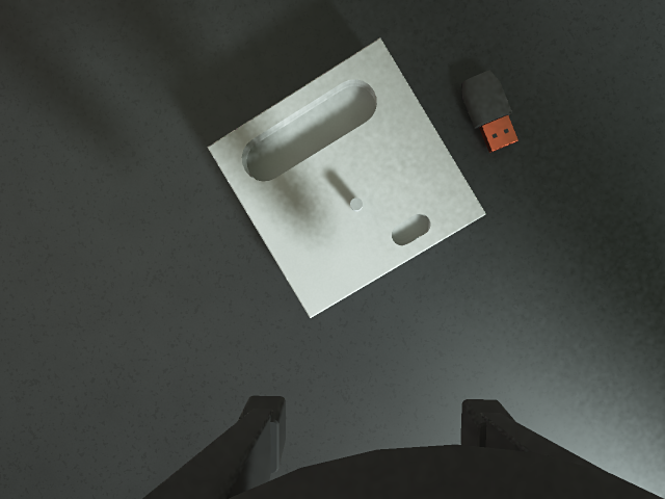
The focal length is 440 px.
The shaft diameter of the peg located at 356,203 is 5 millimeters.
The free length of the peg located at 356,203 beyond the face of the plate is 11 millimeters.
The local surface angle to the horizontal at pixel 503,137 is 0°.
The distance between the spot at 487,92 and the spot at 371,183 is 67 millimeters.
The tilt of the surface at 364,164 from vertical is 90°.
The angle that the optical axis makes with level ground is 86°.
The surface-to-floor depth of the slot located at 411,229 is 4 millimeters.
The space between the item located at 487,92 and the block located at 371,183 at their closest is 21 millimeters.
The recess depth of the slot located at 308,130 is 8 millimeters.
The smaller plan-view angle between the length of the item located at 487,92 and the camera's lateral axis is 68°.
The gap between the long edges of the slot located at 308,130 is 18 millimeters.
